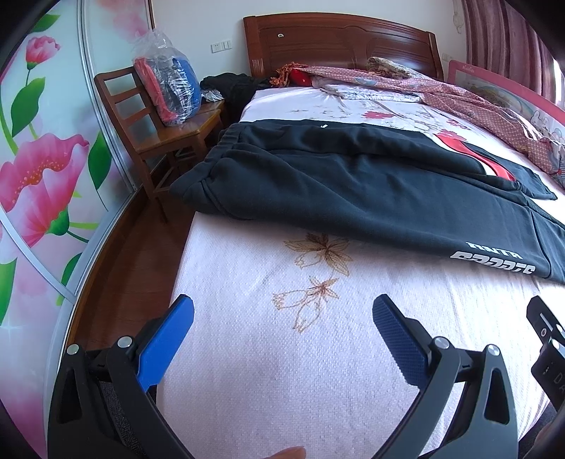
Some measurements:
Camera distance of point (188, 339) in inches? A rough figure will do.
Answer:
5 in
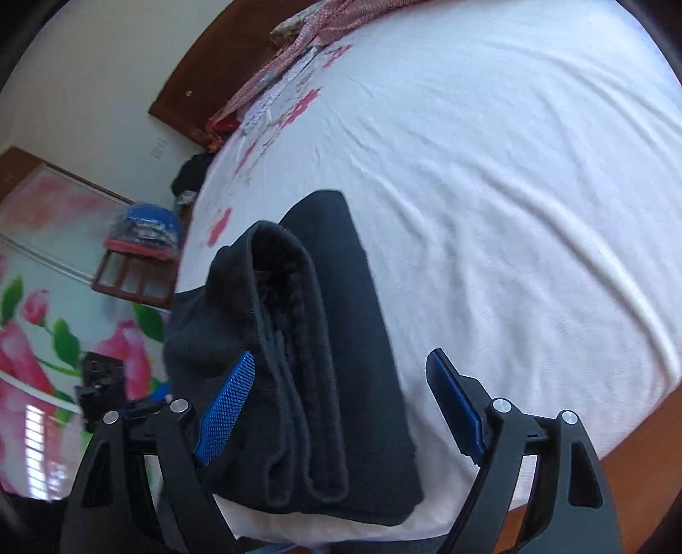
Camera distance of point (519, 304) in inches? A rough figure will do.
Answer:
4 in
